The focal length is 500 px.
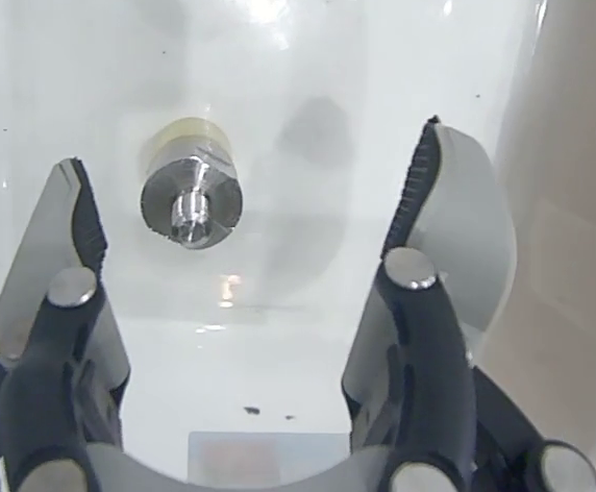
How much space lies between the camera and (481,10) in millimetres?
158

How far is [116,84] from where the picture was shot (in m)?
0.148

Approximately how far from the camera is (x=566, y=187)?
0.161 metres

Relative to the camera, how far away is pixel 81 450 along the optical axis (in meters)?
0.066

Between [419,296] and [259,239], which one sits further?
[259,239]

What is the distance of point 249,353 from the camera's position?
20.2 cm

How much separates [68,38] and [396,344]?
12.9 centimetres

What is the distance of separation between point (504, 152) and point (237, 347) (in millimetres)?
124

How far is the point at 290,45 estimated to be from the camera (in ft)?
0.498

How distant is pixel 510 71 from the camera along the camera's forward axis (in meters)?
0.169

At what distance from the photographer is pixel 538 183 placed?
17.3 centimetres

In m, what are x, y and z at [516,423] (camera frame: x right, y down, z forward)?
(0.033, 0.027, 0.083)

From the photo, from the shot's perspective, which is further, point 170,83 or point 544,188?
point 544,188

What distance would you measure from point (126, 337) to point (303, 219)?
0.261ft

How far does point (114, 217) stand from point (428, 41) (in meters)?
0.122

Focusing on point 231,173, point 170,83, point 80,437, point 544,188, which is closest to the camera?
point 80,437

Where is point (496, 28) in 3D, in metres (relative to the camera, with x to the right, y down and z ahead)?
(0.067, -0.073, 0.161)

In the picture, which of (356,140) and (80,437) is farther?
(356,140)

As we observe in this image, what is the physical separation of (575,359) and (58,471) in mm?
150

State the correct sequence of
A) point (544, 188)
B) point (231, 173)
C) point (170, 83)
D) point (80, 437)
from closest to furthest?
point (80, 437), point (231, 173), point (170, 83), point (544, 188)

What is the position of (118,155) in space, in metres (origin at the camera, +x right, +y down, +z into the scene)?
(-0.060, -0.029, 0.158)

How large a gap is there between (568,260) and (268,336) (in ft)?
0.355

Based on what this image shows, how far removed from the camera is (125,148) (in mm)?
158
